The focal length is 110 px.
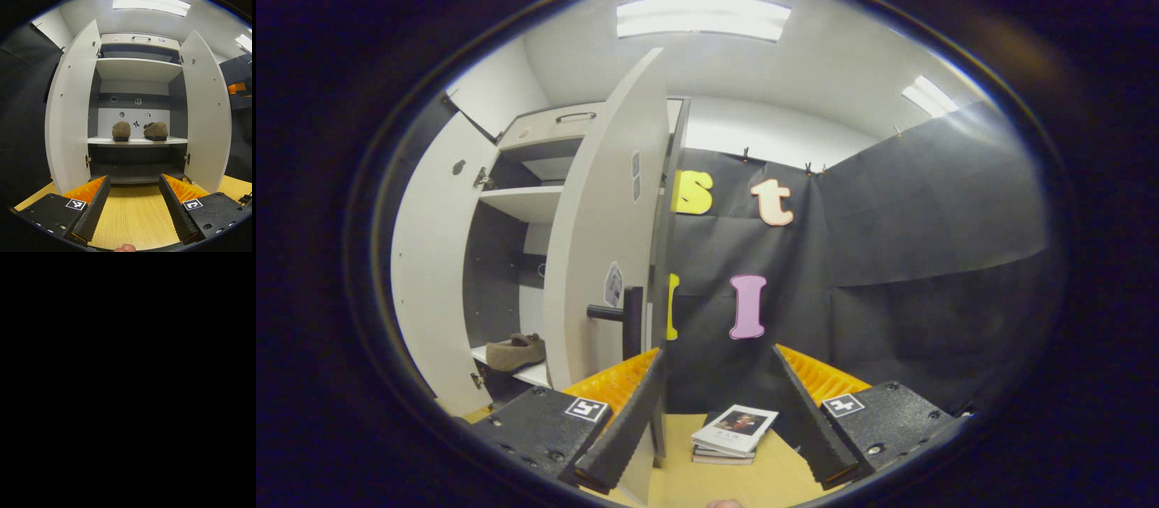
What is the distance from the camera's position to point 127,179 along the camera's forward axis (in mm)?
467

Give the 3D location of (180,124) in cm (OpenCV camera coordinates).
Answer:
(31.0, -1.3, 58.6)

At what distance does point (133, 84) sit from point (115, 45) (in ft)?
1.134

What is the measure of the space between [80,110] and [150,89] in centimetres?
55.5

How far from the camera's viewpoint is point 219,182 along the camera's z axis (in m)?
0.224

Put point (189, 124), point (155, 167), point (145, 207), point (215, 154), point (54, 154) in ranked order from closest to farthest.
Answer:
1. point (54, 154)
2. point (215, 154)
3. point (145, 207)
4. point (189, 124)
5. point (155, 167)

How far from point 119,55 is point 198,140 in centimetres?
75.6

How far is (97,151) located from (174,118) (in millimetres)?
552

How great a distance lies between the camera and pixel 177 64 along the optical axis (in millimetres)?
485

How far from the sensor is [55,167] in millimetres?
200

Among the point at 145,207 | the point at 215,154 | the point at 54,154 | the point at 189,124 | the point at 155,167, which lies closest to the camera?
the point at 54,154

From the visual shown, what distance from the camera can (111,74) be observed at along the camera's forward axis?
63.8cm

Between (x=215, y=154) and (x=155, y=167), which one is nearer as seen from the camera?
(x=215, y=154)

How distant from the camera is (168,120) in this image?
769 mm

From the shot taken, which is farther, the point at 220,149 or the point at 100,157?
the point at 100,157

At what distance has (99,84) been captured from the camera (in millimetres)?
680

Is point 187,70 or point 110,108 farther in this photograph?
point 110,108

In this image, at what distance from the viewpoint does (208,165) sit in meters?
0.305

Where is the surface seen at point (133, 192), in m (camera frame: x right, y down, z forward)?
(0.026, 0.400, 0.502)

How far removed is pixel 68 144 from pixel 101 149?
1.401 feet

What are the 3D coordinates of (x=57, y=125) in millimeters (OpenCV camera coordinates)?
(-161, -1, 229)

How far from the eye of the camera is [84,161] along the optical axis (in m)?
0.411

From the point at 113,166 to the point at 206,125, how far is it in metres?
0.550
